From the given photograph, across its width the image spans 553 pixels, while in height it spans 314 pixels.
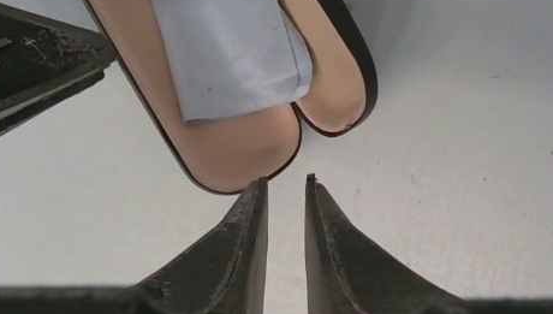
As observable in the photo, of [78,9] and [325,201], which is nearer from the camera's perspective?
[325,201]

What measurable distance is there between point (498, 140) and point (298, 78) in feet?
0.313

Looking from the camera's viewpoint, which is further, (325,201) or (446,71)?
(446,71)

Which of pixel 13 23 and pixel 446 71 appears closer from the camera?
pixel 13 23

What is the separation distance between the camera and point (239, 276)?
0.084 metres

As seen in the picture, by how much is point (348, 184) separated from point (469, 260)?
66 millimetres

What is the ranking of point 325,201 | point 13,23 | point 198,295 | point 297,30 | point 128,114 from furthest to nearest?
point 128,114 > point 297,30 > point 13,23 > point 325,201 > point 198,295

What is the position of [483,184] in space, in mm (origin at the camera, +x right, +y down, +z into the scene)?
(94, 12, 232)

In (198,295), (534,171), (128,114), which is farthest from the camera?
(128,114)

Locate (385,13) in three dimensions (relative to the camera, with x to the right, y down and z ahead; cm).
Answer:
(5.0, -6.6, 23.6)

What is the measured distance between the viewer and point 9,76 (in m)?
0.197

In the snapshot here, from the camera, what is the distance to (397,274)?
0.085m

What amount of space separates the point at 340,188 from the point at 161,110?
0.310ft

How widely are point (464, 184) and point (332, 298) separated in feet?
0.588

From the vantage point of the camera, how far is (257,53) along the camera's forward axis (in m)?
0.251

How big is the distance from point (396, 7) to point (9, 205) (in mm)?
270

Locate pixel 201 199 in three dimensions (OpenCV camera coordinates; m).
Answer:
(-0.041, 0.023, 0.287)

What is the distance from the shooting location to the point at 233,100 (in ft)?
0.839

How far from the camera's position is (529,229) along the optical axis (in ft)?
0.746

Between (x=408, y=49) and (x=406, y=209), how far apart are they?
0.075m

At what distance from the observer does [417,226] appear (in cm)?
24.5

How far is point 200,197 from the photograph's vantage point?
0.941 ft

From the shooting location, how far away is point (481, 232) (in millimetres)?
235
